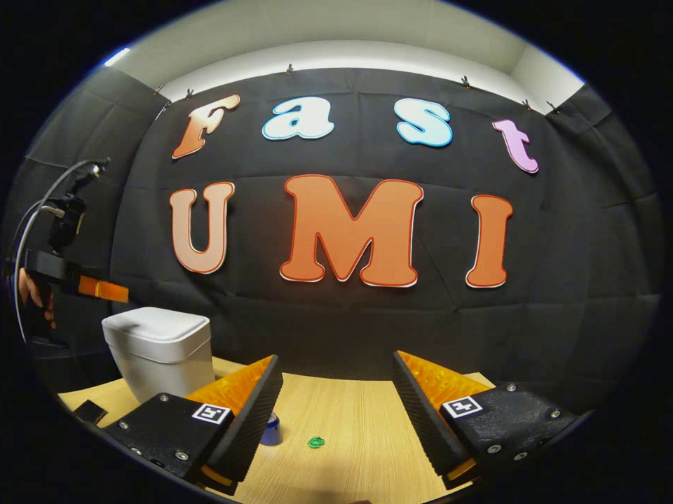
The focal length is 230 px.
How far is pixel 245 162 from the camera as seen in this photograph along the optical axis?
0.68 m

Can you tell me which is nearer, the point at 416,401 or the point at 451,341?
the point at 416,401

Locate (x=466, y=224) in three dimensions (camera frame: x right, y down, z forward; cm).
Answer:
(43.3, -10.7, 65.7)

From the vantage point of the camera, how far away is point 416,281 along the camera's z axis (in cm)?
66.3

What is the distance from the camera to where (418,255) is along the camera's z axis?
0.66 metres

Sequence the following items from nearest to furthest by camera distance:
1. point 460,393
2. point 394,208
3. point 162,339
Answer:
point 460,393
point 162,339
point 394,208

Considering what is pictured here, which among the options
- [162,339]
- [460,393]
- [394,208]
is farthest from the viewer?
[394,208]

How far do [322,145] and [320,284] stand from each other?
0.51 m

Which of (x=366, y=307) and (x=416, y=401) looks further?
(x=366, y=307)

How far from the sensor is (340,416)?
48.1cm

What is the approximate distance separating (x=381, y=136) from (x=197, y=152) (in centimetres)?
70.4

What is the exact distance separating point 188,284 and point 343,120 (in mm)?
867

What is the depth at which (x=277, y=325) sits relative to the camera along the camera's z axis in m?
0.67

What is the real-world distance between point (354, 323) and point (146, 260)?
0.88 meters

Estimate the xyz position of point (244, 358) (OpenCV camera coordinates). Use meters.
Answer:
(-0.331, 0.438, 0.681)

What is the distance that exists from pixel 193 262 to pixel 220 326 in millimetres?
273

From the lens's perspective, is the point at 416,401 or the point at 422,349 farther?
the point at 422,349

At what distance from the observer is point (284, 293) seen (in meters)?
0.67

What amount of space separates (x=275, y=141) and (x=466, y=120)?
0.78m

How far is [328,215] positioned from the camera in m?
0.66

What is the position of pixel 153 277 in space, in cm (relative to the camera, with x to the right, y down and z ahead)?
(-74.7, 11.3, 69.1)

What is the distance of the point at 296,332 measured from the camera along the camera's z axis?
67.6 centimetres

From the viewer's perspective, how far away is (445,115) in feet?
2.19
